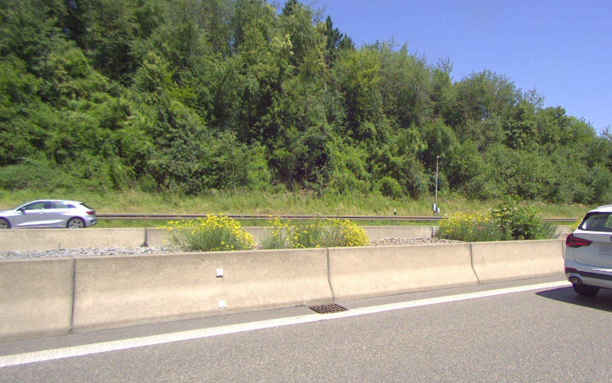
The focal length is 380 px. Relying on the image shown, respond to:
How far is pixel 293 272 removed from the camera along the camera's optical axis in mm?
6034

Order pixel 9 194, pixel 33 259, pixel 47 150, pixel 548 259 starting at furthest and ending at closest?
pixel 47 150, pixel 9 194, pixel 548 259, pixel 33 259

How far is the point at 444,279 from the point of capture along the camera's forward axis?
7301 mm

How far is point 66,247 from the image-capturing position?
247 inches

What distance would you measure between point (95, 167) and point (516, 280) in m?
28.9

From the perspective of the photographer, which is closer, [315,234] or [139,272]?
[139,272]

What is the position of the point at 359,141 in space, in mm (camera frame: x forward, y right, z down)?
(46972, 6558, -5805)

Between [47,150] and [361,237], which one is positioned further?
[47,150]

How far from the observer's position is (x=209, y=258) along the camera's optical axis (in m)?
5.47

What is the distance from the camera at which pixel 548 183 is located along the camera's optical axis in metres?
54.6

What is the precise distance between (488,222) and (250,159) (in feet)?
83.6

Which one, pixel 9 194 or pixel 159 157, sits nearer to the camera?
pixel 9 194

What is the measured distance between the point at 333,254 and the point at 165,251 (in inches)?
102

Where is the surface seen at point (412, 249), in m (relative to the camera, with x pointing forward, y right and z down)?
(7.19, 2.04, 1.06)

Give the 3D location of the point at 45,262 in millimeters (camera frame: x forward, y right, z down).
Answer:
(4654, -3006, 792)

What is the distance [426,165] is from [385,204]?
41.7 ft

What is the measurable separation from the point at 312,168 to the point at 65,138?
20.4m

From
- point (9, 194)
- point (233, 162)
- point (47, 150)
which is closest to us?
point (9, 194)

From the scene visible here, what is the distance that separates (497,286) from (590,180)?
6492 cm

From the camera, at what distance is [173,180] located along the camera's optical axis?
30.1 m

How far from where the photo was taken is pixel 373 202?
1384 inches

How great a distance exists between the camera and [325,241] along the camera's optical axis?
7364 mm

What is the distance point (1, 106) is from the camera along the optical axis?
91.1 feet
